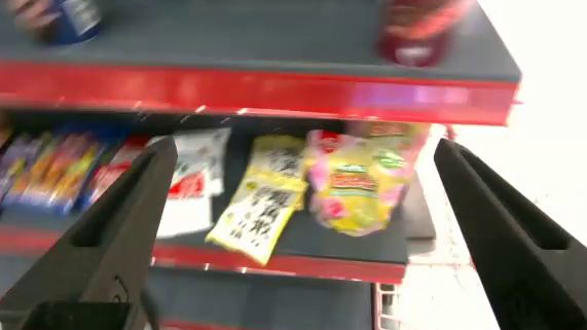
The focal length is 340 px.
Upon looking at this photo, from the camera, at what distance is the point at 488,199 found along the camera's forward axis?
3.79 inches

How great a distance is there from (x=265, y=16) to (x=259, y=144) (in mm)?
415

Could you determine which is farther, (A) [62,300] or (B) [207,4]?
(B) [207,4]

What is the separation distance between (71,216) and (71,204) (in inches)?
0.99

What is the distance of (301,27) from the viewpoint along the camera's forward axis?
1.189ft

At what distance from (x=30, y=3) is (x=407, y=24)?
325 mm

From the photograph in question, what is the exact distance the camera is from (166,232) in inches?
26.01

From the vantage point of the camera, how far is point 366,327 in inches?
34.80

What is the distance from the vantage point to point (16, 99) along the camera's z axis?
340 mm

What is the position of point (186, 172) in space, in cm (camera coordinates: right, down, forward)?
(-22.7, 1.5, 71.4)

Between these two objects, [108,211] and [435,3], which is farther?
[435,3]

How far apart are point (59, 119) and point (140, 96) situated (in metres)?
0.67

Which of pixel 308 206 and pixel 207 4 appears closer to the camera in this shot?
pixel 207 4

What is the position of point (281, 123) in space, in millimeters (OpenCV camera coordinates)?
(-27, -95, 778)

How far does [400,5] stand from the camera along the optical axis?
0.899 ft

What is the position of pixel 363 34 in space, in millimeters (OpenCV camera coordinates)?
(73, -135, 349)

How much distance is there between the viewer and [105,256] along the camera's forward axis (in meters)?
0.07

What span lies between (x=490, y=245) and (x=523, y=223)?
0.033ft

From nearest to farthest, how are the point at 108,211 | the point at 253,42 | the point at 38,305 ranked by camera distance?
the point at 38,305 < the point at 108,211 < the point at 253,42

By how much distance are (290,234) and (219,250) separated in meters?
0.14

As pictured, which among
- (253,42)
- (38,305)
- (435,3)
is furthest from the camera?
(253,42)

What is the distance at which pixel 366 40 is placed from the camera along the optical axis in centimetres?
34.1

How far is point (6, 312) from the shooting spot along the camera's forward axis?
0.06 m
